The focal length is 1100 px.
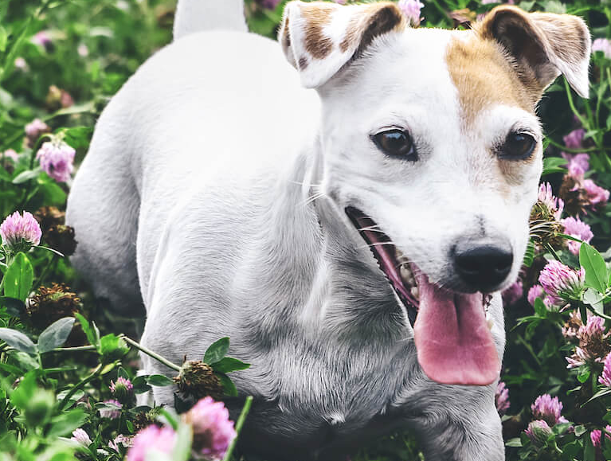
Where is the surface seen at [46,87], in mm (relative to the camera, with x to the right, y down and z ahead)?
(-1095, -607, 4701)

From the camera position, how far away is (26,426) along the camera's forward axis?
1852mm

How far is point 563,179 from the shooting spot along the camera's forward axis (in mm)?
3062

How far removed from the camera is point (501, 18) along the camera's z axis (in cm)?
250

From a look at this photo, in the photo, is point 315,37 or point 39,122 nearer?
point 315,37

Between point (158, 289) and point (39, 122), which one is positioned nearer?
point (158, 289)

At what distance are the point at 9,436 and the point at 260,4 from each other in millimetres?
3126

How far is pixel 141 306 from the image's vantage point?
141 inches

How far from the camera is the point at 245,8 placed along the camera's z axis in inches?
192

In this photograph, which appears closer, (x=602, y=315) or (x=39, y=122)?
(x=602, y=315)

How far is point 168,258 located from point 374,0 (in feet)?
4.15

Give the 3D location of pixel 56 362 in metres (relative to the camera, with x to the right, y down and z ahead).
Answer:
(-0.67, 0.35, 2.98)

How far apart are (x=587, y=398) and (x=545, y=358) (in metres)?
0.31

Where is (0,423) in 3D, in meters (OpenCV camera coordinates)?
(-0.61, 0.39, 2.22)

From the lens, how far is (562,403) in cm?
292

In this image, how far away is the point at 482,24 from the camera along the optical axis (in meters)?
2.51

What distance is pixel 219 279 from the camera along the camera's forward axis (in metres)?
2.60

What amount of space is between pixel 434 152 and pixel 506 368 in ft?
3.39

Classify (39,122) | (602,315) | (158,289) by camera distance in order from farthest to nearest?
1. (39,122)
2. (158,289)
3. (602,315)

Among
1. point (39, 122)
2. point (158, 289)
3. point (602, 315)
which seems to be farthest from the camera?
point (39, 122)

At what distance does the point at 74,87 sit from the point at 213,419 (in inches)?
134

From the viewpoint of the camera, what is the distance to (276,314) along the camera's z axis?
253 centimetres

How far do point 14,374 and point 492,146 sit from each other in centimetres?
110
